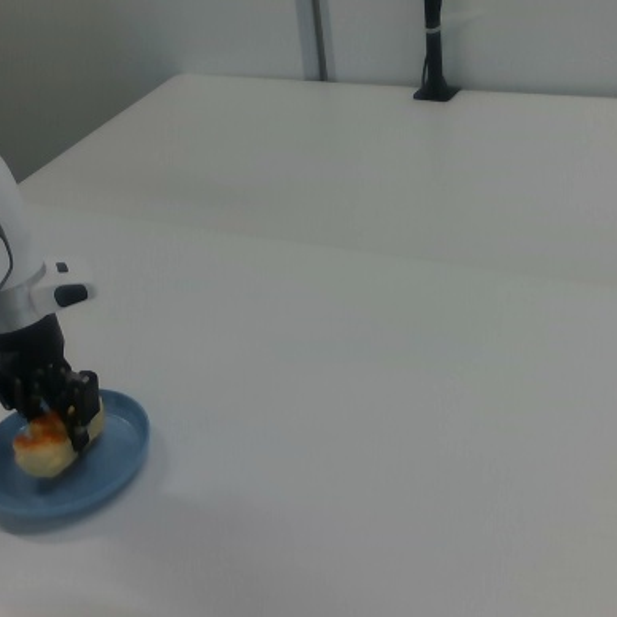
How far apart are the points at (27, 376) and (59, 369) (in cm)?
4.1
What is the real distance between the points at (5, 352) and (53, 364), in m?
0.051
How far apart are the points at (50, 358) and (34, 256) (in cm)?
11.2
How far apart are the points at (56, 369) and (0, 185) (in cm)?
21.0
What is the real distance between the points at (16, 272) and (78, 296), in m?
0.070
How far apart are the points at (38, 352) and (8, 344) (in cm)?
3.1
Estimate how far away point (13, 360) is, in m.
0.979
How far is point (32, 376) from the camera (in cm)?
102.2
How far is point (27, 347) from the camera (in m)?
0.975
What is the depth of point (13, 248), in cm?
92.2
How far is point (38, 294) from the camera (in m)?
0.951
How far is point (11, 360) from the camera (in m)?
0.979
